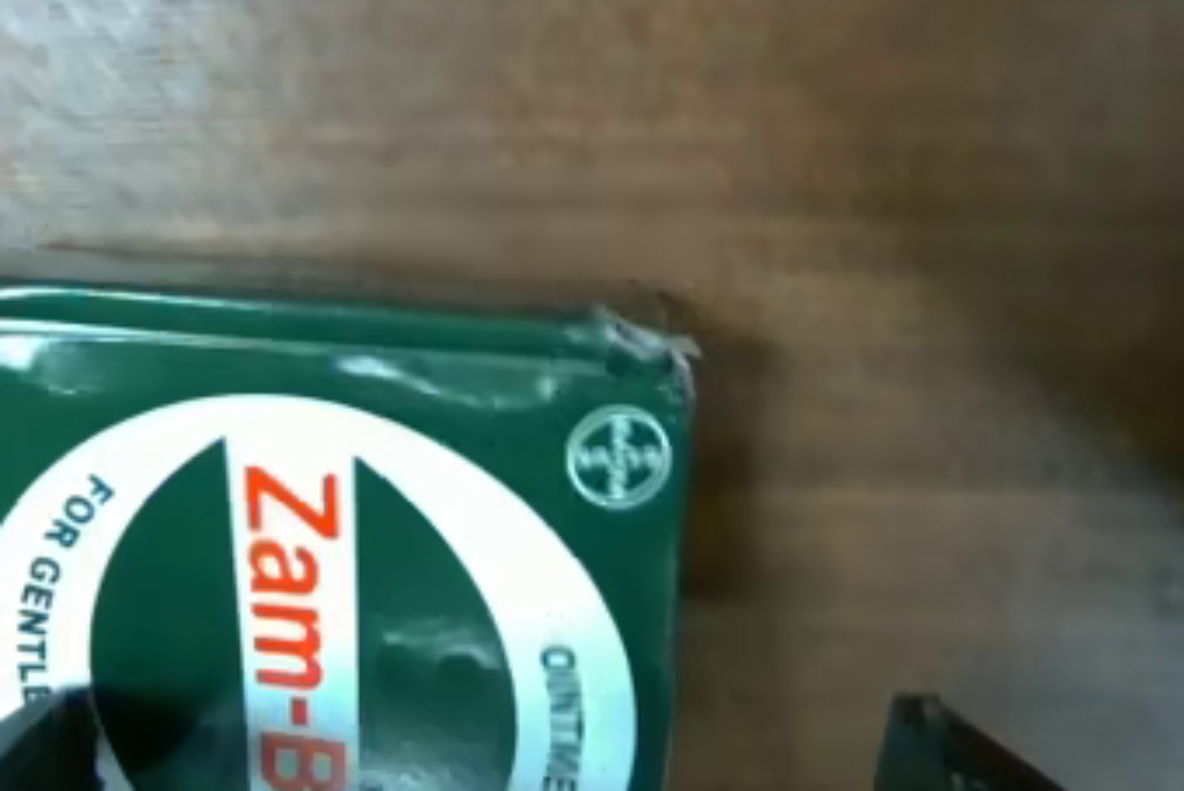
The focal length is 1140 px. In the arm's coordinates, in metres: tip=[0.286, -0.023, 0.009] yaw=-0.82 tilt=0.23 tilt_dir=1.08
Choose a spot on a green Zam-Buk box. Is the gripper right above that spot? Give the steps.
Green Zam-Buk box: at (294, 590)
Spot straight below the gripper: (485, 749)
Error right in the picture ≈ -0.016 m
Error up in the picture ≈ 0.015 m
Picture right, in the arm's axes = (cos(yaw), sin(yaw)) = (cos(-0.82), sin(-0.82)) = (0.682, -0.731)
Picture up, in the arm's axes = (-sin(yaw), cos(yaw)) = (0.731, 0.682)
Move = error right × picture right + error up × picture up = -0.016 × (0.682, -0.731) + 0.015 × (0.731, 0.682) = (0.000, 0.022) m
Goal = tip + move = (0.286, -0.023) + (0.000, 0.022) = (0.286, -0.001) m
Length of the move = √(0.000² + 0.022²) = 0.022 m
Lined up (within 0.02 m)? 0.022 ≥ 0.02, so no
